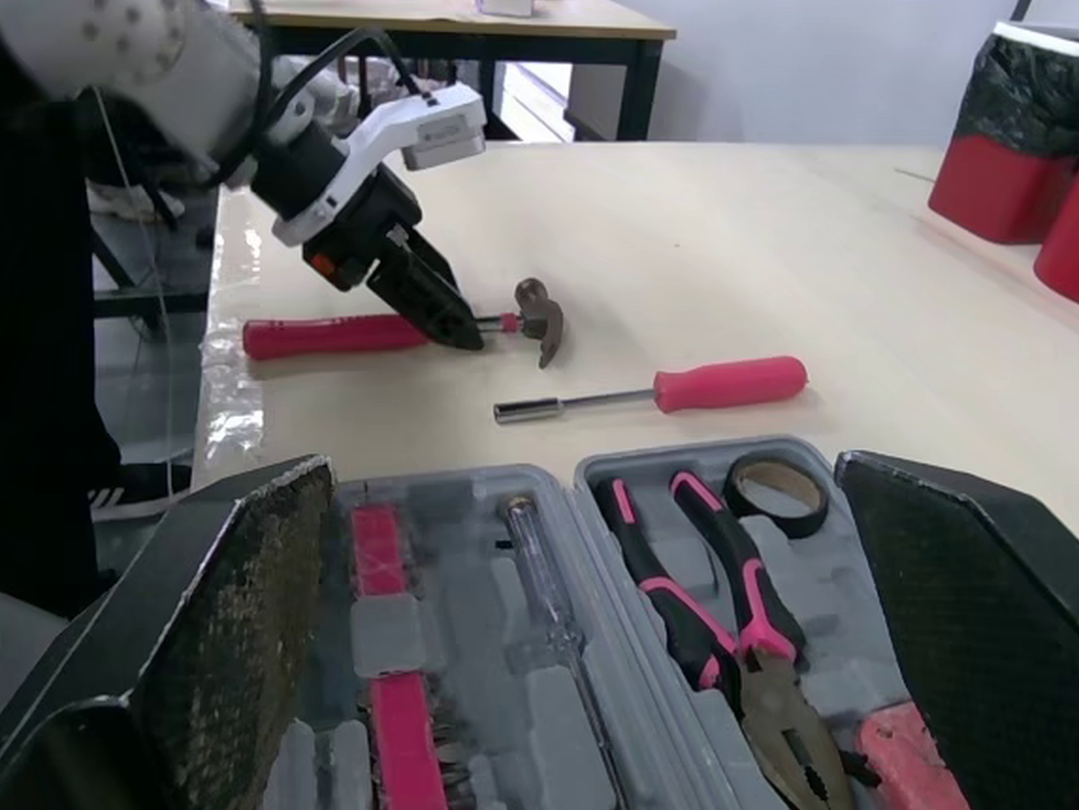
Suppose the black tape roll gets flicked horizontally so it leaves the picture as soon as possible. Does it go right or left? Right.
Sweeping your eyes across from the left edge, would the black tape roll be seen before or after the midpoint? After.
